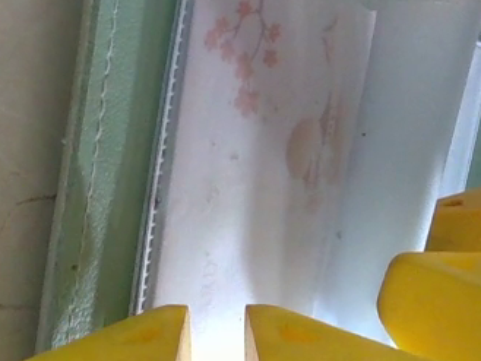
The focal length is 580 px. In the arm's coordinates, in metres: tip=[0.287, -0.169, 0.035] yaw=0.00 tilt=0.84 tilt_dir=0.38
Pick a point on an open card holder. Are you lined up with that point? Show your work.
Open card holder: pixel (86, 146)
Where the gripper would land if lowered vertically: (146, 299)
Error right in the picture: about -0.016 m
Error up in the picture: about 0.033 m
Picture right, in the arm's axes = (cos(yaw), sin(yaw)) = (cos(0.00), sin(0.00)) = (1.000, 0.000)
Picture up, in the arm's axes = (-sin(yaw), cos(yaw)) = (0.000, 1.000)
Move = error right * picture right + error up * picture up = -0.016 * (1.000, 0.000) + 0.033 * (0.000, 1.000) = (-0.016, 0.033) m
New position = tip + move = (0.287, -0.169) + (-0.016, 0.033) = (0.271, -0.136) m
Length of the move = sqrt((-0.016)^2 + 0.033^2) = 0.037 m
Lined up (within 0.02 m)? 0.037 >= 0.02, so no
